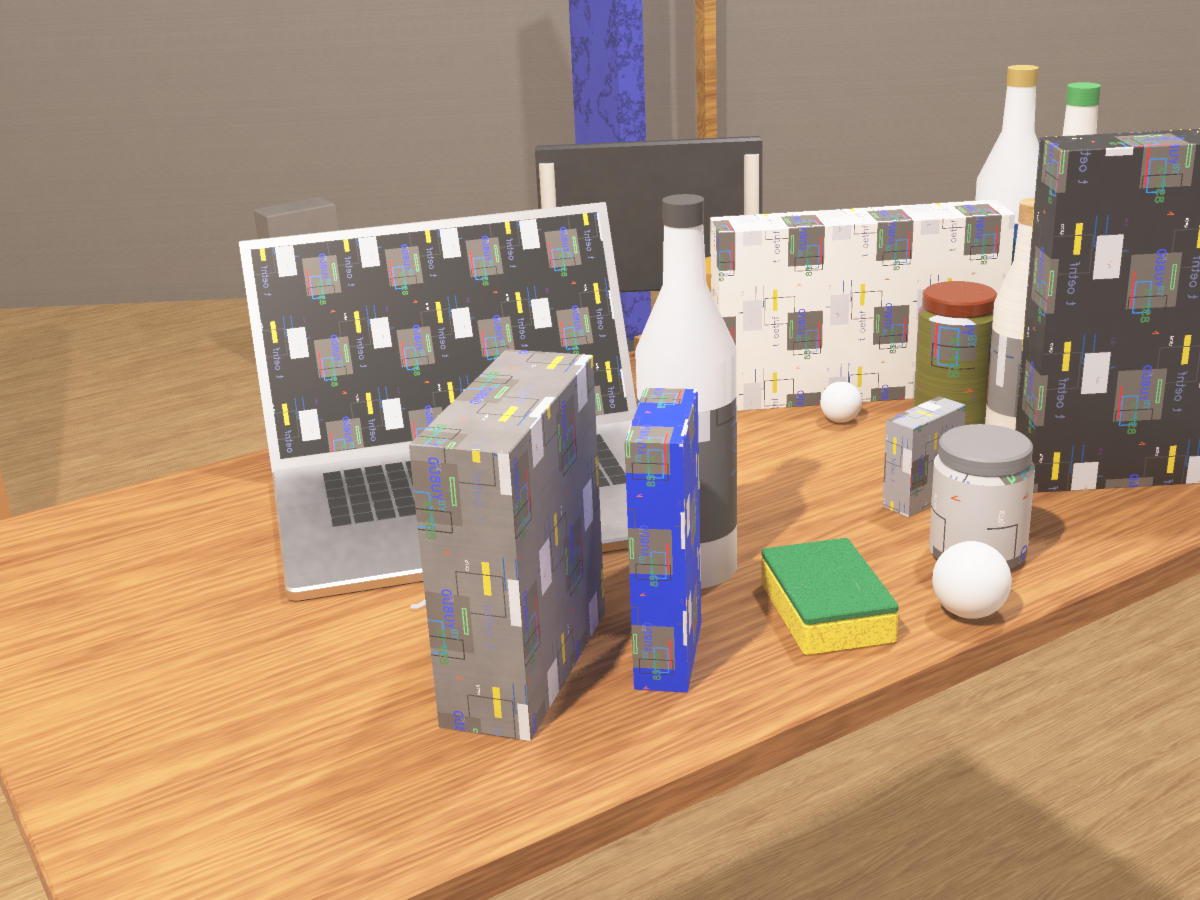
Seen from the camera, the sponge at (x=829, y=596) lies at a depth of 1046 millimeters.
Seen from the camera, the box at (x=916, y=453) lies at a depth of 1201 millimeters.
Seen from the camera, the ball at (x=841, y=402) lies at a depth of 1386 millimeters.
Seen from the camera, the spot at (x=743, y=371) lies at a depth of 1430 millimeters.
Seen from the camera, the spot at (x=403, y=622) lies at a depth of 1100 millimeters.
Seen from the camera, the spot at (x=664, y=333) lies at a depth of 1055 millimeters.
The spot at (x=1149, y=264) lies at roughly 1172 millimeters from the camera.
